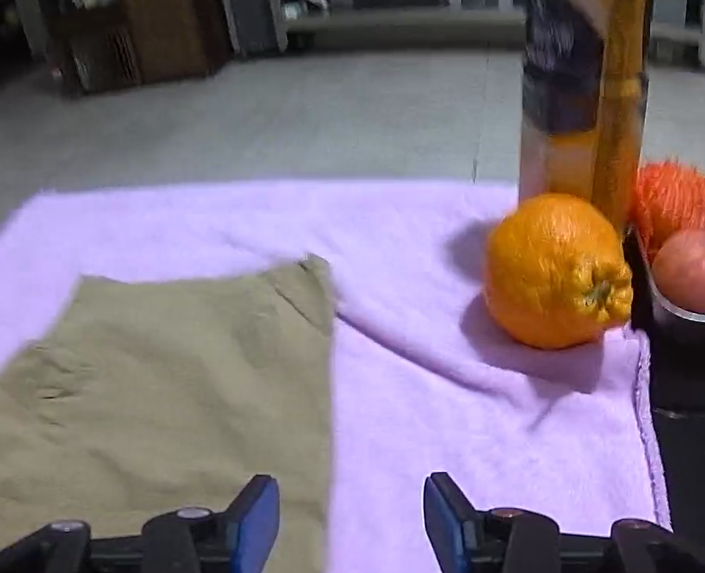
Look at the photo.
> Which one is farther, camera-wise: the purple towel at (462,435) or pixel (187,322)?
pixel (187,322)
> Which one is farther, camera-wise: pixel (260,124) or pixel (253,346)?
pixel (260,124)
> Along the viewing direction, how far away is pixel (192,109) (cm)?
193
> Pixel (270,37) — depth (cm)?
219
